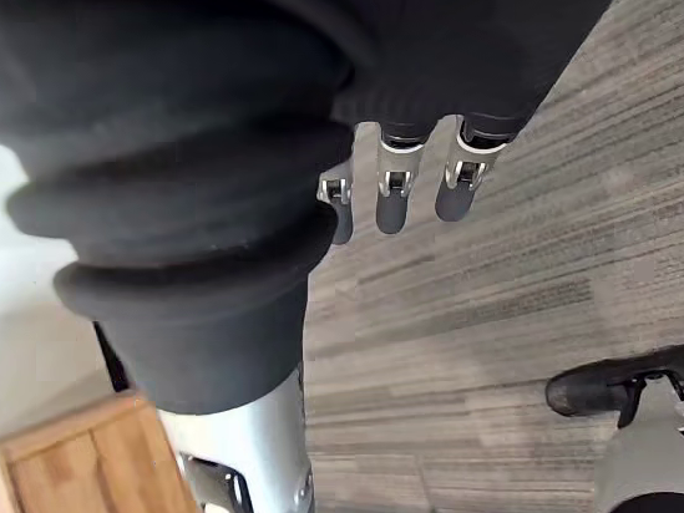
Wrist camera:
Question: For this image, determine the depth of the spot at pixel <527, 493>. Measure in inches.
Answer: roughly 22.8 in

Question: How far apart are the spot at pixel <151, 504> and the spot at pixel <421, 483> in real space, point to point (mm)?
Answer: roughly 838 mm

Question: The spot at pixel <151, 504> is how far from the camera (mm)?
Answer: roughly 1064 mm

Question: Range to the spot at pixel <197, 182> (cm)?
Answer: roughly 4.9 cm

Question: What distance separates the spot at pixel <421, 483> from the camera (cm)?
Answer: roughly 68.0 cm

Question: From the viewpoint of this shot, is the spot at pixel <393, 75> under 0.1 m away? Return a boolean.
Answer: true

